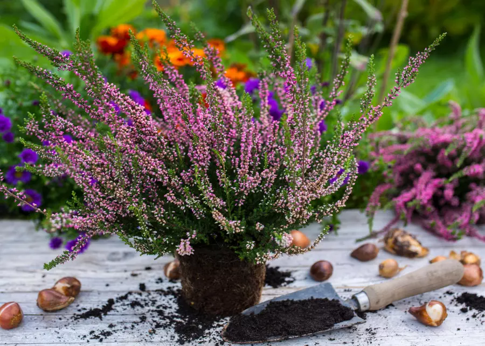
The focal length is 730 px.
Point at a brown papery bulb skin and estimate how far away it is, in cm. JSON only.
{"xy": [403, 244], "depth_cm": 85.7}
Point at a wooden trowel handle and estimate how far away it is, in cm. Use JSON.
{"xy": [414, 283], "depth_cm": 75.1}
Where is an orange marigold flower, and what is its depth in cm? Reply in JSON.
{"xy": [152, 36], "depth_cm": 121.2}
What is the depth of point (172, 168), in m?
0.676
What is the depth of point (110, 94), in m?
0.639
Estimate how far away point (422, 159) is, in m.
0.949
